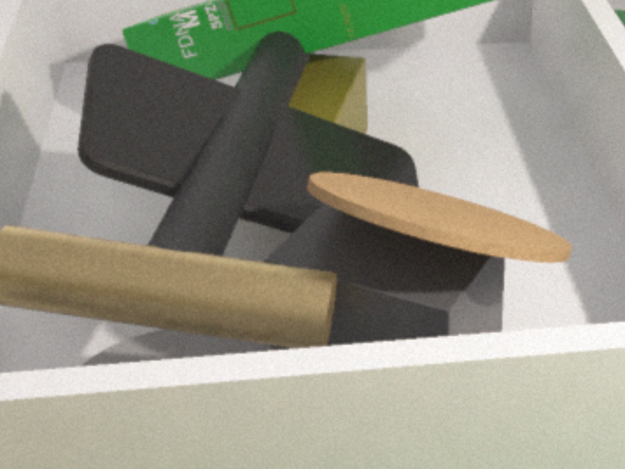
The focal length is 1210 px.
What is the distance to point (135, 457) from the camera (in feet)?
1.233

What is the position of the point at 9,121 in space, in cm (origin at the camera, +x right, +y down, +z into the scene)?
(-13.6, -5.1, 57.0)

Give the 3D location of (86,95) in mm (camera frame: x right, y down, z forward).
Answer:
(-86, -54, 483)

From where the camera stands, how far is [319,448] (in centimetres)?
37.9

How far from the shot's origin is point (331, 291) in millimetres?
402

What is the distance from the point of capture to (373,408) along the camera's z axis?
0.371 meters

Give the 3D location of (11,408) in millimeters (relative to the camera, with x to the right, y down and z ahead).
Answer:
(-86, 50, 363)

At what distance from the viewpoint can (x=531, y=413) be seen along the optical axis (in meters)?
0.376

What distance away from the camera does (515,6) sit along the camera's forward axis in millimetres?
716

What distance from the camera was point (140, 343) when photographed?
1.610 feet

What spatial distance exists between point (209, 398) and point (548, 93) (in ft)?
1.207

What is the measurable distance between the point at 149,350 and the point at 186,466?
4.46 inches

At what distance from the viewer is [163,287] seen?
401 mm

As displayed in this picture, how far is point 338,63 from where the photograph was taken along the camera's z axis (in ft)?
2.008
